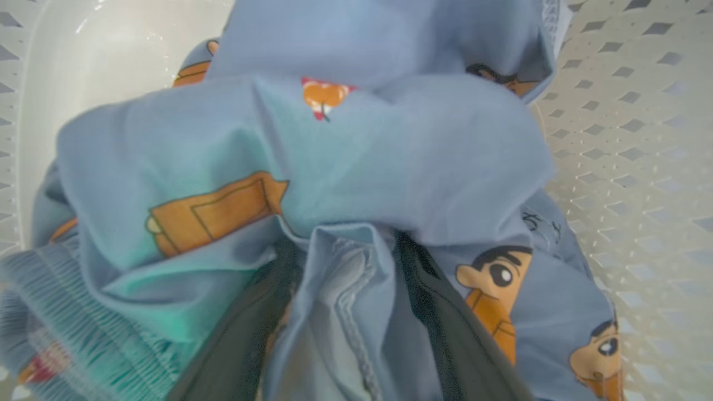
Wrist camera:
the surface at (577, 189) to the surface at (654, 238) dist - 3.4cm
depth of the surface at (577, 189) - 12.7cm
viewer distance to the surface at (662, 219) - 10.0cm
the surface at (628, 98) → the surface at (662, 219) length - 4.8cm
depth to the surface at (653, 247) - 10.3cm
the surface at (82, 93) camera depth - 11.7cm
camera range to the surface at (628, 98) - 10.0cm
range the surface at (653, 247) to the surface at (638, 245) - 0.5cm
